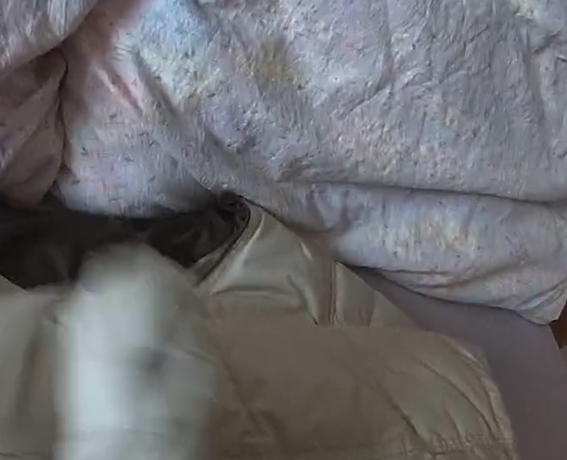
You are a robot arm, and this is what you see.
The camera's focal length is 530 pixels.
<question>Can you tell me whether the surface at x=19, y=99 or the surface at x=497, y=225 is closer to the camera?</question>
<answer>surface at x=19, y=99</answer>
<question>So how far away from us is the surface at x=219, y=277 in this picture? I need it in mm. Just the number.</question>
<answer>319</answer>
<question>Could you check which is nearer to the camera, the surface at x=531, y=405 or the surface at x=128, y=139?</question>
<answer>surface at x=128, y=139</answer>
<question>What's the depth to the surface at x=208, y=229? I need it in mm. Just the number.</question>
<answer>330</answer>
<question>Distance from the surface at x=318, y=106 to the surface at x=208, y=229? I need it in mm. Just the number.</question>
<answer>108</answer>
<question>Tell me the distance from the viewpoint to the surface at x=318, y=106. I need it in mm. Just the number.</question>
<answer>342</answer>
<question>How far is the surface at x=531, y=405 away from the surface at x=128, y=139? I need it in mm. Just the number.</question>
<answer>442</answer>
